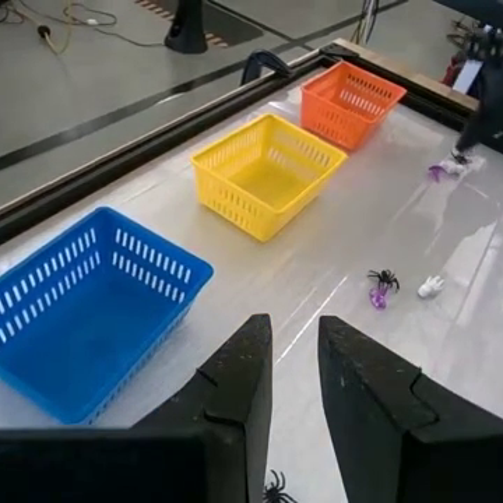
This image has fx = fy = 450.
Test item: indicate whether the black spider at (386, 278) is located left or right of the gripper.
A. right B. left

A

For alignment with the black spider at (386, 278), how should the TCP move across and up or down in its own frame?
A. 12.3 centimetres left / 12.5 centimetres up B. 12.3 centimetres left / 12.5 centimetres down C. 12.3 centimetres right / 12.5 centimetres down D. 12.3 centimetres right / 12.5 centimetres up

C

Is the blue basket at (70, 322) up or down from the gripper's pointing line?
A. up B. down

B

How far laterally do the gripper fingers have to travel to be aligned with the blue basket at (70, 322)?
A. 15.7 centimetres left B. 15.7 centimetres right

A

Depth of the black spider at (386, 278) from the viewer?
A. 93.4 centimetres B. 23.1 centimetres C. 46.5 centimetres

C

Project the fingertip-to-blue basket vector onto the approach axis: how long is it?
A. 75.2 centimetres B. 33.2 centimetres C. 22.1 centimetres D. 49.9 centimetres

C

